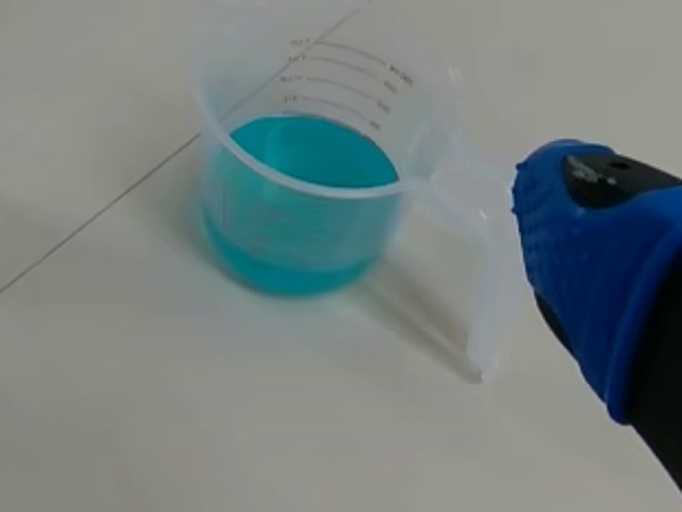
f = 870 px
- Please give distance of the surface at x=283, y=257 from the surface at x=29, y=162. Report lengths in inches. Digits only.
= 5.1
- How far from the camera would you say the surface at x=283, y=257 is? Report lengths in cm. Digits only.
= 31.5
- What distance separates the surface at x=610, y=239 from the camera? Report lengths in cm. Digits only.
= 10.1
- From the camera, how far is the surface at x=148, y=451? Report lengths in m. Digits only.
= 0.303
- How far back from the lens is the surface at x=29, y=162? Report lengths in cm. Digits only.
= 36.2
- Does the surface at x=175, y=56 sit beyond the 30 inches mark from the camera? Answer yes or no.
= No.
